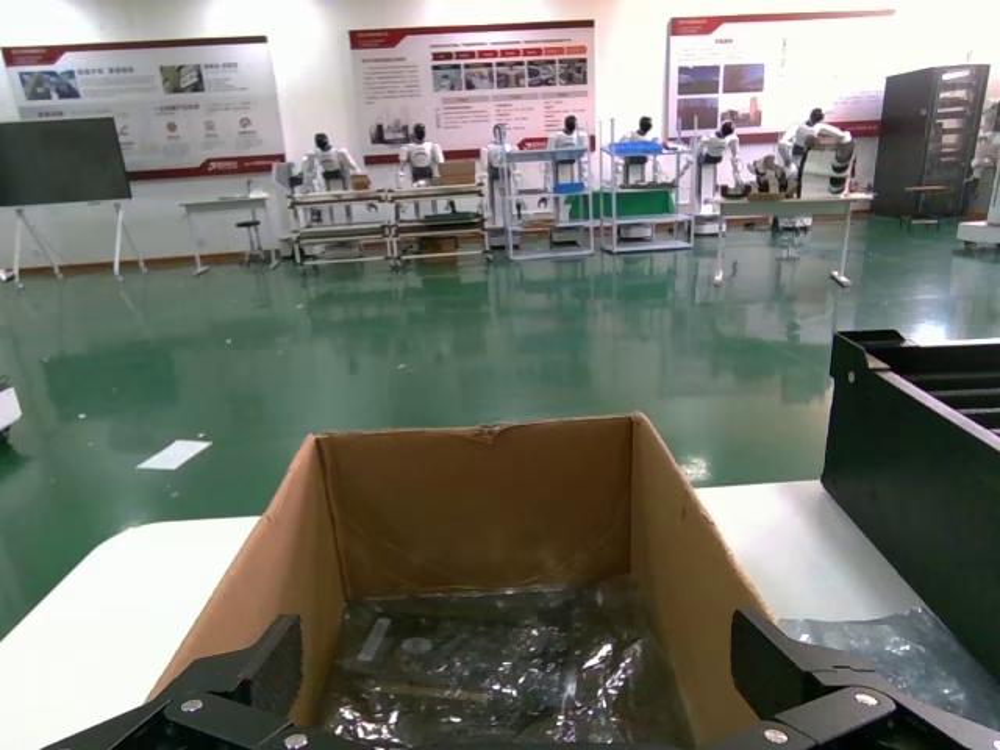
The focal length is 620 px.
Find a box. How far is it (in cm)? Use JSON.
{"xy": [571, 500], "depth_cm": 46.1}
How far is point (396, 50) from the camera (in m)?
6.215
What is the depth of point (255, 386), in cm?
337.6
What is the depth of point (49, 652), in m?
0.461
